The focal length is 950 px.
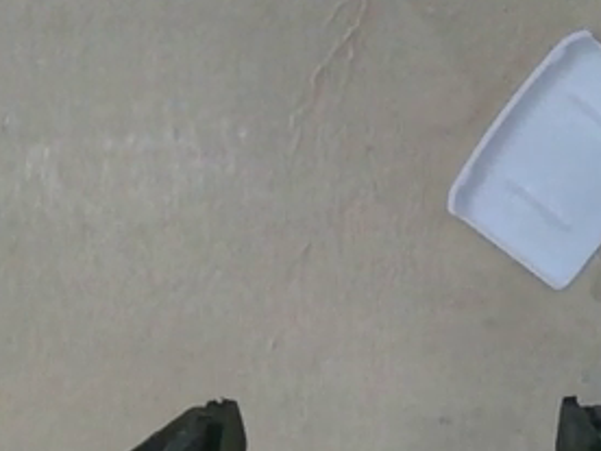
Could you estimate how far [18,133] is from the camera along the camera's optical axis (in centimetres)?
23.3

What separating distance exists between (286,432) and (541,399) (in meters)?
0.061

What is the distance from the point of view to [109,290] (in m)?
0.233

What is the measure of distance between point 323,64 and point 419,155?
30 millimetres

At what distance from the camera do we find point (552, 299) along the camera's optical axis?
0.211 metres

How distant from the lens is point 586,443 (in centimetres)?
12.2

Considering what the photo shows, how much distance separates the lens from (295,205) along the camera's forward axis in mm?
221

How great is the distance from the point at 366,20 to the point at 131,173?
66 mm

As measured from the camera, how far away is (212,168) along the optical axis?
224mm

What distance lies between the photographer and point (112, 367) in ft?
0.772

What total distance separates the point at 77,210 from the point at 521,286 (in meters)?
0.106

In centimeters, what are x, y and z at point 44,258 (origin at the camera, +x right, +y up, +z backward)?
(-6.1, -0.8, -23.6)

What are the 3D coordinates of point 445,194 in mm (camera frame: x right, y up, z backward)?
(33, 7, -213)

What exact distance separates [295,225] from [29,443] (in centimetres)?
8.8

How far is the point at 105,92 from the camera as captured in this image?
22.7 cm

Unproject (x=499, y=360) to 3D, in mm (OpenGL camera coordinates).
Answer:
(46, -31, -215)

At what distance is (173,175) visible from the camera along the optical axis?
226 millimetres
